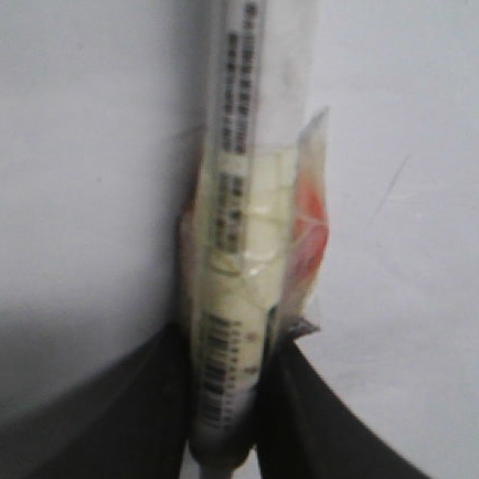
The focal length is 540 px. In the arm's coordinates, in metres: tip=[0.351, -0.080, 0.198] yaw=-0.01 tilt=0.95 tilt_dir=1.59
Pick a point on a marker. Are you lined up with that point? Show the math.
Marker: pixel (241, 189)
Where the gripper would land if lowered vertically: (223, 365)
Offset right in the picture: about 0.003 m
Offset up in the picture: about 0.012 m
Picture right, in the arm's axes = (cos(yaw), sin(yaw)) = (cos(-0.01), sin(-0.01)) = (1.000, -0.010)
Picture up, in the arm's axes = (-sin(yaw), cos(yaw)) = (0.010, 1.000)
Move = offset right * picture right + offset up * picture up = 0.003 * (1.000, -0.010) + 0.012 * (0.010, 1.000) = (0.003, 0.012) m
Goal = tip + move = (0.351, -0.080) + (0.003, 0.012) = (0.354, -0.068) m
Distance to move = sqrt(0.003^2 + 0.012^2) = 0.012 m
Lined up (within 0.02 m)? 0.012 < 0.02, so yes
